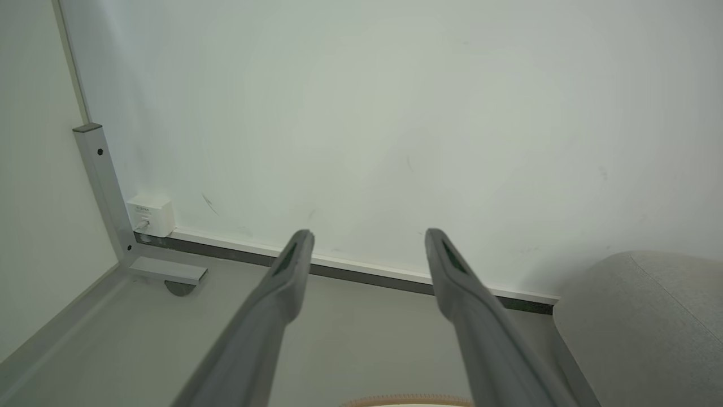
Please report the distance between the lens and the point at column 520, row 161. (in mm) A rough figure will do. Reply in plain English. The camera is 587 millimetres from the point at column 520, row 161.
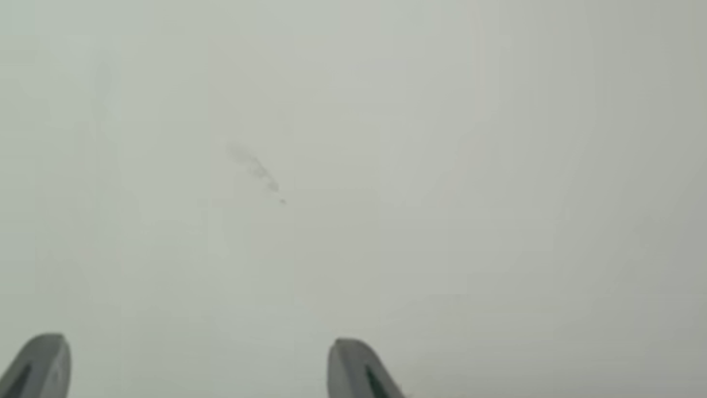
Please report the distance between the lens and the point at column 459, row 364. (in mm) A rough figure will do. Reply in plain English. The camera is 518 millimetres from the point at column 459, row 364.
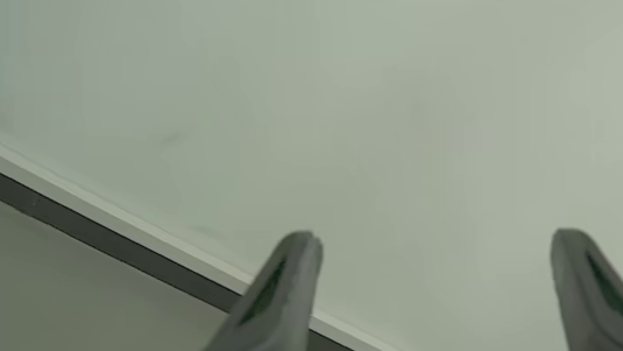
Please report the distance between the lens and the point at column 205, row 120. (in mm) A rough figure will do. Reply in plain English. The camera is 636 millimetres from the point at column 205, row 120.
